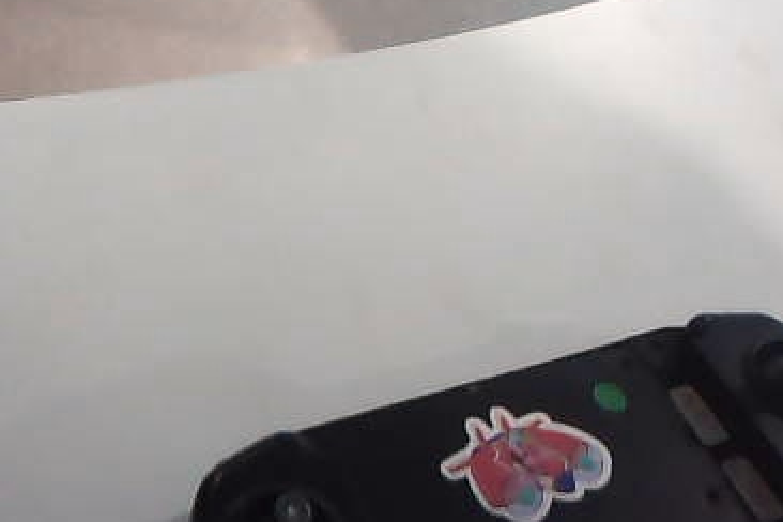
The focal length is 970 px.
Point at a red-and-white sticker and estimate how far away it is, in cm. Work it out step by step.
Location: (527, 463)
Opposite edges: (469, 442), (585, 493)
Size in the image = sqrt((585 - 469)^2 + (493 - 442)^2) = 127 px
Real size: about 3.4 cm
Distance from the camera = focal length * real size / size in the image = 970 * 3.4 / 127 = 26.0 cm
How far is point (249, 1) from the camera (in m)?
1.61
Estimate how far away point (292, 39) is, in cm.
155.9
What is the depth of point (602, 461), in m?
0.28
